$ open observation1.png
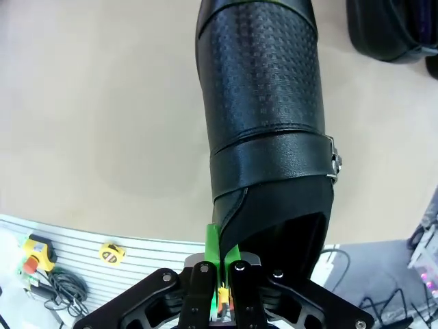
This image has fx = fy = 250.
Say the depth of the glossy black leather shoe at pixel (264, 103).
11.2cm.
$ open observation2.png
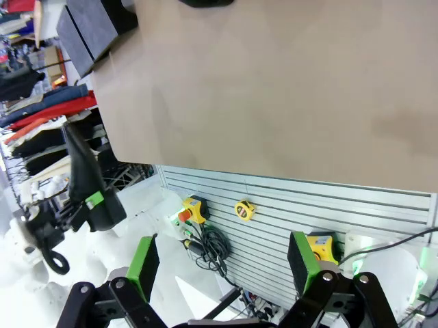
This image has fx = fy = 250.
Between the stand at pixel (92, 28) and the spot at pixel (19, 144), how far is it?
128.7cm.
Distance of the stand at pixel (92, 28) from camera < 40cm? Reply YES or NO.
NO.
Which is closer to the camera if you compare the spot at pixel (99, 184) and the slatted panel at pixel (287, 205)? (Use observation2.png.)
The spot at pixel (99, 184).
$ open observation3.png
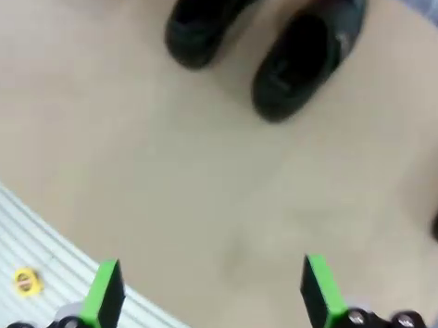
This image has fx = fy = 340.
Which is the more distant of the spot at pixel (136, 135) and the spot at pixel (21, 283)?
The spot at pixel (21, 283).
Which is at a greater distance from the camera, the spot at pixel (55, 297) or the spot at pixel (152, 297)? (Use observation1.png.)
The spot at pixel (55, 297).
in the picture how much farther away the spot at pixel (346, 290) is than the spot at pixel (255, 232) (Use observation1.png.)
167.8cm.
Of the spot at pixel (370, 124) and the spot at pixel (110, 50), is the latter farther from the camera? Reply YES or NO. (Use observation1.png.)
NO.
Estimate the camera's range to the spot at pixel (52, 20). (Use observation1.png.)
20.9cm.
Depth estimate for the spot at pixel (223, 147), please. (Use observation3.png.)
44.8cm.
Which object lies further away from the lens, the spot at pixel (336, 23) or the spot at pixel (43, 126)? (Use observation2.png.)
The spot at pixel (43, 126).
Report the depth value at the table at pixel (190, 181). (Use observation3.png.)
44.7cm.
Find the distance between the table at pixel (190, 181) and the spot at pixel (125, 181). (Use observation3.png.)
9.1cm.
